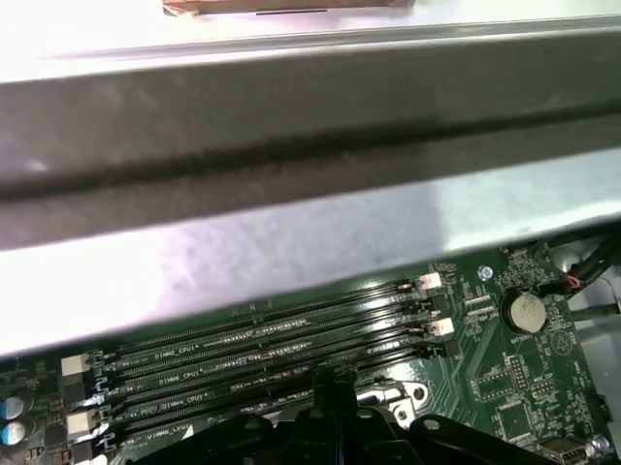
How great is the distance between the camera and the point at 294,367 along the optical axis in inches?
6.75

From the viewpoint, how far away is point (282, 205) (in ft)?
0.096

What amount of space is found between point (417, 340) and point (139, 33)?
22.3 centimetres

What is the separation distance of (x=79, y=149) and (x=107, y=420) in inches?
6.07

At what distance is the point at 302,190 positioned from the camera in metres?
0.030

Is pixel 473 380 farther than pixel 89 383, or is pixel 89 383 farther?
pixel 473 380

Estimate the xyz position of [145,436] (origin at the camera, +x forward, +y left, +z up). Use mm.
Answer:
(156, 68, -82)

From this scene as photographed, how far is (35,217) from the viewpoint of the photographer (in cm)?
2.6

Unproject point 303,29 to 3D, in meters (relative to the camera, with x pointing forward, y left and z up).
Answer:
(0.233, 0.004, 0.127)

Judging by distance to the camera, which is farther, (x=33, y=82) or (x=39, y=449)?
(x=39, y=449)

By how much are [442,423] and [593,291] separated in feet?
0.679

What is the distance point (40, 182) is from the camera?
0.085ft

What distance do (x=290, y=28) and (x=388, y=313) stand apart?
177 millimetres

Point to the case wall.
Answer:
(291, 144)

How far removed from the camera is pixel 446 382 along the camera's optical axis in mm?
185

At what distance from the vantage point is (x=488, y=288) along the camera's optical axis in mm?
199

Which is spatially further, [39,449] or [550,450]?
[550,450]

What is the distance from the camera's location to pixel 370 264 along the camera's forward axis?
1.18 inches

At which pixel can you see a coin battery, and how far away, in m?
(527,309), 0.194 m
